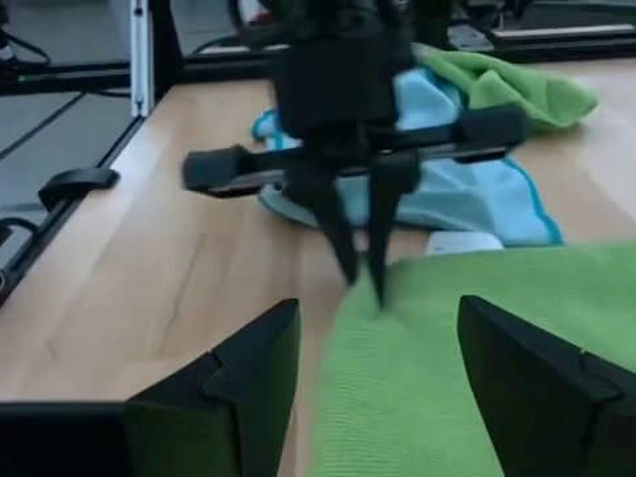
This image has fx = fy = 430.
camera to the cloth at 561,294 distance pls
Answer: 24.5 centimetres
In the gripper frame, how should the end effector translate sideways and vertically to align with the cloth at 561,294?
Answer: 11.8 centimetres to the right, 6.0 centimetres down
